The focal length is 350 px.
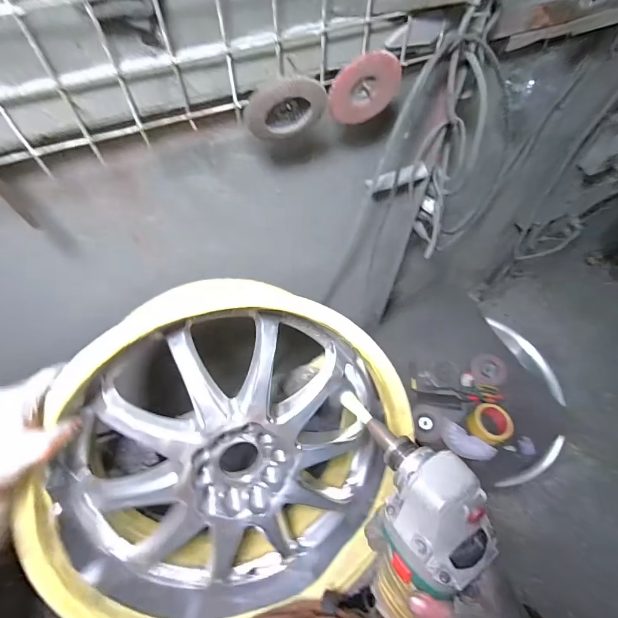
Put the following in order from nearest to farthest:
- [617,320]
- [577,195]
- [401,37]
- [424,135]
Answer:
[401,37], [424,135], [577,195], [617,320]

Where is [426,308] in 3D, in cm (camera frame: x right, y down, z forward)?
(35.6, -0.3, 106.2)

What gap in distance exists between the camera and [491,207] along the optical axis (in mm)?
987

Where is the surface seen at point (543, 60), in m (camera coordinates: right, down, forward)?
(0.420, -0.446, 0.632)

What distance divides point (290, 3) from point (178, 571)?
719 mm

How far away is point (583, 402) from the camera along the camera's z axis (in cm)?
142.8

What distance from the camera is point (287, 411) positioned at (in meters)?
0.466

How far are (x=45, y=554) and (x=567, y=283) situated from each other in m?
1.915

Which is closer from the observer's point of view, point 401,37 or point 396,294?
point 401,37

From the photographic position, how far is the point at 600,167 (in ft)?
2.923

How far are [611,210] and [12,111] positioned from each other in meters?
1.848

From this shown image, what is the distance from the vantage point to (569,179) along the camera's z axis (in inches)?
36.33

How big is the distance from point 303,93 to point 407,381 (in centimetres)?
78.0

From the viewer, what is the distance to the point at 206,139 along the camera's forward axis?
0.461 m

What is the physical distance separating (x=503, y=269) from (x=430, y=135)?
2.985ft

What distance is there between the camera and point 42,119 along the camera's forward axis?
0.339 m

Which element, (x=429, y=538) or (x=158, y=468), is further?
(x=158, y=468)

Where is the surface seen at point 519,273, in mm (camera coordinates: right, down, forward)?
(890, -150, 1485)

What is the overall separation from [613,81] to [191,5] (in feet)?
2.685

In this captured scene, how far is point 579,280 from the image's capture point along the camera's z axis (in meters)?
1.555

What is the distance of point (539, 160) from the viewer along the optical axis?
2.757 feet

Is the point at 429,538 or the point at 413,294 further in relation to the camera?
the point at 413,294

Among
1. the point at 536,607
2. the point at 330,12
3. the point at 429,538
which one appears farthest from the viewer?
the point at 536,607
